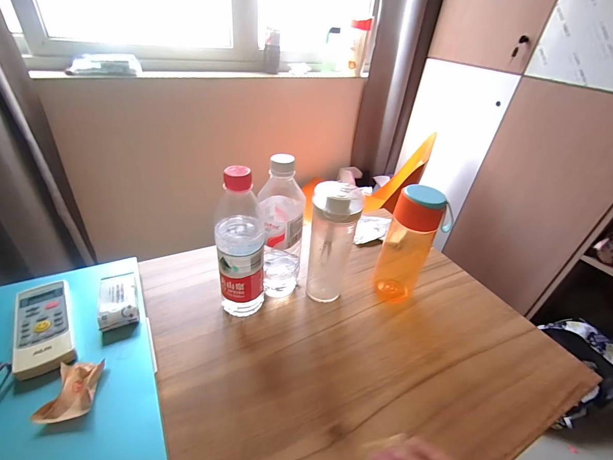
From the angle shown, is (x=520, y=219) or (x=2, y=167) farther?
(x=520, y=219)

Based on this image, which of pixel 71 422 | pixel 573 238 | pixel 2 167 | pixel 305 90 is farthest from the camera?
pixel 305 90

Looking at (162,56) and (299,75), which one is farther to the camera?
(299,75)

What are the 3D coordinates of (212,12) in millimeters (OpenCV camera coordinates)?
(-361, -837, 1151)

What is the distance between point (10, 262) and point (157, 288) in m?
1.116

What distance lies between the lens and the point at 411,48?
1.338 m

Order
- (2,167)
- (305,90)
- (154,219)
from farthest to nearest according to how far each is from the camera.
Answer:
(305,90)
(154,219)
(2,167)

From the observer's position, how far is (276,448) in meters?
0.319

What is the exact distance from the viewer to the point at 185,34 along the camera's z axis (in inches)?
46.27

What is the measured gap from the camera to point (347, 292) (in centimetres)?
50.9

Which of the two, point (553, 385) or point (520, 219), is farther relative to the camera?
point (520, 219)

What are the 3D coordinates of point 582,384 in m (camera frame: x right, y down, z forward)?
(0.373, 0.209, 0.404)

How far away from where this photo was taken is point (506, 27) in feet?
3.446

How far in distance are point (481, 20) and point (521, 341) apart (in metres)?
1.206

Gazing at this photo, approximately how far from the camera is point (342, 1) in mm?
1256

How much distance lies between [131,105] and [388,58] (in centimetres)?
114.2

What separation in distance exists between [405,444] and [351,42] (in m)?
1.521

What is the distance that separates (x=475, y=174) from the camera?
1.283 m

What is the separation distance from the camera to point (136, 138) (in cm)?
115.1

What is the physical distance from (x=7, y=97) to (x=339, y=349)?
1018mm

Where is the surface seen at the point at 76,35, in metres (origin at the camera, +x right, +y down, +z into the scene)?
(-0.761, -0.643, 0.988)

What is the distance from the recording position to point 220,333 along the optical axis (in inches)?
16.73

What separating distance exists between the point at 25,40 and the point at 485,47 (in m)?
1.545
